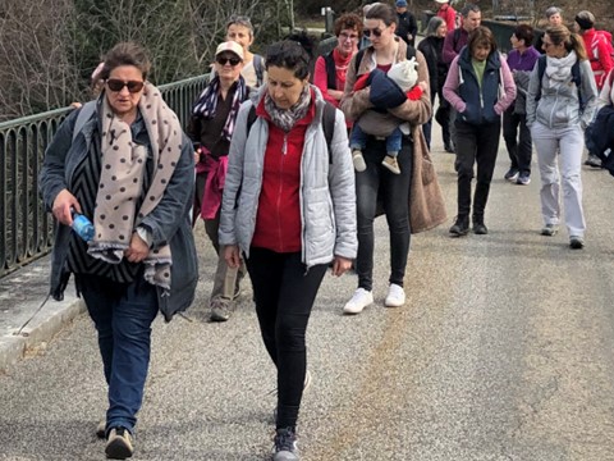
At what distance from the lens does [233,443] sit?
6.86 m

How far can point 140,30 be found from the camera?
34050mm

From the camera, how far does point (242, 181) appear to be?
22.1 feet

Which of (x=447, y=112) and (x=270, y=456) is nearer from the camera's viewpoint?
(x=270, y=456)

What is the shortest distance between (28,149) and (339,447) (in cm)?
420

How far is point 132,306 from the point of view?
669cm

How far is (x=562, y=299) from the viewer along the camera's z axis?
10.5 m

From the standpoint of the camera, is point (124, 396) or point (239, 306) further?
point (239, 306)

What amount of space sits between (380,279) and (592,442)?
14.4 feet

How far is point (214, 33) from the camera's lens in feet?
116

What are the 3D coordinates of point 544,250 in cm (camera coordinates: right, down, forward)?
(173, 14, 1261)

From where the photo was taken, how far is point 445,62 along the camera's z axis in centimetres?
1841

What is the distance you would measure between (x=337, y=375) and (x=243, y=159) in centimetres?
177

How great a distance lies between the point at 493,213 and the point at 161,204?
841cm

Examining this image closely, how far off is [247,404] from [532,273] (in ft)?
14.4

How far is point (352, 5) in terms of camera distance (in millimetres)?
63635

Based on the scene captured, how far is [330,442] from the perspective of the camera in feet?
22.6

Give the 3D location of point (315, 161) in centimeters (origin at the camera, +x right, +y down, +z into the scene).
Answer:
(3, -26, 668)

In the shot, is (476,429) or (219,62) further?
(219,62)

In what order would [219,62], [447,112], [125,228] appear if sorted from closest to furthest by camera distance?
[125,228]
[219,62]
[447,112]

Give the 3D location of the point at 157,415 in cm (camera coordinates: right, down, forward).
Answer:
(-63, 78, 732)

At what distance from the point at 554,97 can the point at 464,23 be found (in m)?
5.80

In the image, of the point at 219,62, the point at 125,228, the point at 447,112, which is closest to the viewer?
the point at 125,228
